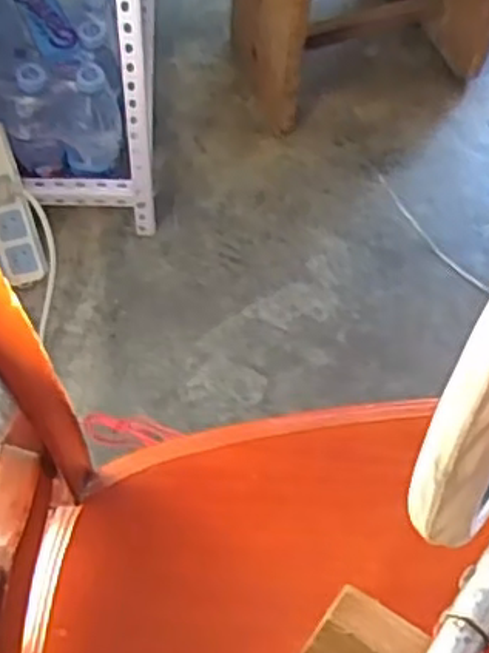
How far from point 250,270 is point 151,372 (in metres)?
0.192

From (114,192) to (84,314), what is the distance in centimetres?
15.2

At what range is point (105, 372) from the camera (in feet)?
3.396

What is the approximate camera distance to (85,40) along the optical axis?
1041mm

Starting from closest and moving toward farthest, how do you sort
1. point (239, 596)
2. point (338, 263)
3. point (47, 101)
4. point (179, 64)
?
point (239, 596) < point (47, 101) < point (338, 263) < point (179, 64)

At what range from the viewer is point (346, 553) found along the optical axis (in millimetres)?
531

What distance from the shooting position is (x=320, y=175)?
1.210 metres

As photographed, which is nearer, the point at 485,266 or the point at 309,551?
the point at 309,551

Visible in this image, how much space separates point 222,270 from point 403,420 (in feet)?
1.833

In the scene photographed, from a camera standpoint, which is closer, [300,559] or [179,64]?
[300,559]

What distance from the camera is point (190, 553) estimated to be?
0.520 m

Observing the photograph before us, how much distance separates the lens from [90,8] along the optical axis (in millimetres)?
1062

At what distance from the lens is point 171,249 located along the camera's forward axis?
1.155 meters

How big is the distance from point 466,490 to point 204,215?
87.1 centimetres

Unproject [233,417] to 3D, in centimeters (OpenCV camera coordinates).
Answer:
(-1.3, 10.6, 103.4)

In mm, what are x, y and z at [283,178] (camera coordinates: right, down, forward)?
(49, -195, 1202)

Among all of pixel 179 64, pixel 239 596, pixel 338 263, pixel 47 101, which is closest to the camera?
pixel 239 596

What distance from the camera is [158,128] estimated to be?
122.8 cm

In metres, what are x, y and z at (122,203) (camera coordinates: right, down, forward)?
(-0.151, -0.151, 1.090)

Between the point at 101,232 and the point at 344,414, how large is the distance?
2.063 feet

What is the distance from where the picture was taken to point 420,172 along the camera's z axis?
1.229 m

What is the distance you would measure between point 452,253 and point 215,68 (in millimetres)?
429
